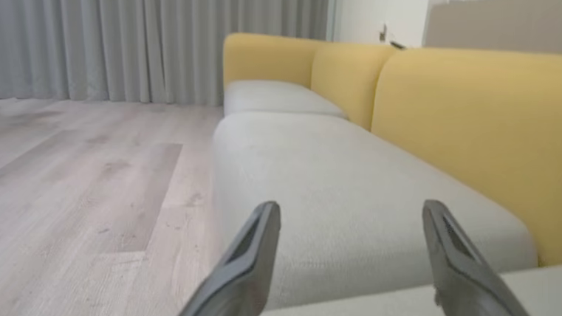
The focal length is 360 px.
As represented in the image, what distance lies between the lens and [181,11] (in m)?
3.361

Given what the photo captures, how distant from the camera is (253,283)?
3.19 inches

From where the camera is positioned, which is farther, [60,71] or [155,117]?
[60,71]

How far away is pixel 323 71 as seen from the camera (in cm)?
237.0

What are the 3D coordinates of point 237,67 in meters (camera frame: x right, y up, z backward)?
(-0.305, 0.660, -2.791)

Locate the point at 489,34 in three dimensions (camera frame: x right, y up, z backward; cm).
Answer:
(78.1, 47.3, -126.9)

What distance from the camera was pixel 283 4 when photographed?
3.460 metres

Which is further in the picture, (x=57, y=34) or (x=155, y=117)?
(x=57, y=34)

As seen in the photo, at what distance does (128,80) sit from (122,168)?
186.4cm

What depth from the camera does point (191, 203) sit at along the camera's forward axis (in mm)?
1492

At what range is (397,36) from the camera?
6.668 feet

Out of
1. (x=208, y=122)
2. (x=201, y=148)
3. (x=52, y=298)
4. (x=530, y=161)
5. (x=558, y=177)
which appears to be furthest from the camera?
(x=208, y=122)

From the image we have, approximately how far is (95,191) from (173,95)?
6.907 feet

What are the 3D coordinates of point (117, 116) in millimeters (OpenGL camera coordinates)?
(-1193, 303, -2940)

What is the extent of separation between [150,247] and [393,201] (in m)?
0.819

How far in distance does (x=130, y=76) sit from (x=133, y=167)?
6.139ft

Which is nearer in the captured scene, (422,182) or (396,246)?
(396,246)

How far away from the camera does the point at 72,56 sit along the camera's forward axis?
10.955ft

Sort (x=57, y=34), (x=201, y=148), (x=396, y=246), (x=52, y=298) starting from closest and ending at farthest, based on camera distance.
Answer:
(x=396, y=246), (x=52, y=298), (x=201, y=148), (x=57, y=34)

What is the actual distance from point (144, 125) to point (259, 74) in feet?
2.854

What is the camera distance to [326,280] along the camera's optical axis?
519 millimetres

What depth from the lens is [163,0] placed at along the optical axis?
10.900 feet

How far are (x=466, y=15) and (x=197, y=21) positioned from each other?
2.538 m
